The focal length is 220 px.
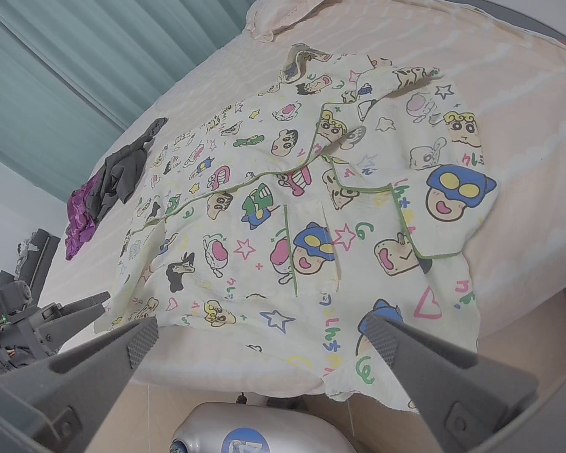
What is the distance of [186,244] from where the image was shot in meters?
0.285

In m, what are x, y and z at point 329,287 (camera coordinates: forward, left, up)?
(0.173, -0.037, -0.049)

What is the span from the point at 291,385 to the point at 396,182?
0.642 feet

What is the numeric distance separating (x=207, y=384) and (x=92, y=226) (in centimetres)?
67.1

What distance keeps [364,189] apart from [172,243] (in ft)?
0.882

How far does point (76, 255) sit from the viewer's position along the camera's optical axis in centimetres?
58.3

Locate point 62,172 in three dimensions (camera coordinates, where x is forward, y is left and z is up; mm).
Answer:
(1580, 2315, 544)

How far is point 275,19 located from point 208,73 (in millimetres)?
363

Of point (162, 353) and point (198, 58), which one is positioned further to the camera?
point (198, 58)

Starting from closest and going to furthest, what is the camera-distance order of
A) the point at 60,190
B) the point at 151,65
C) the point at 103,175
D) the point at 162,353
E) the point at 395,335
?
the point at 395,335, the point at 162,353, the point at 103,175, the point at 151,65, the point at 60,190

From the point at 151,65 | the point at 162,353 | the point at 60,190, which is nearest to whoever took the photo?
the point at 162,353

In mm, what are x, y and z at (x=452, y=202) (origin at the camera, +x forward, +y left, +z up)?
(131, -116, 14)

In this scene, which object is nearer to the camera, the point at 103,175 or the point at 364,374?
the point at 364,374

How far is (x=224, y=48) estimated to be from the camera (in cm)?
86.5

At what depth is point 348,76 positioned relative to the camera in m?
0.267

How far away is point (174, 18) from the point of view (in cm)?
94.3

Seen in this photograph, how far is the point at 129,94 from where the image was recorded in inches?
49.61

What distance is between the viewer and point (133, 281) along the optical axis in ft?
0.966

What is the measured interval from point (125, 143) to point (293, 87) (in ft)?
3.711

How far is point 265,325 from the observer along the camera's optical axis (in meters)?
0.179

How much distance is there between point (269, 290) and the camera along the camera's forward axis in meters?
0.196

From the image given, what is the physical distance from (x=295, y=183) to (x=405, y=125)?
5.37 inches
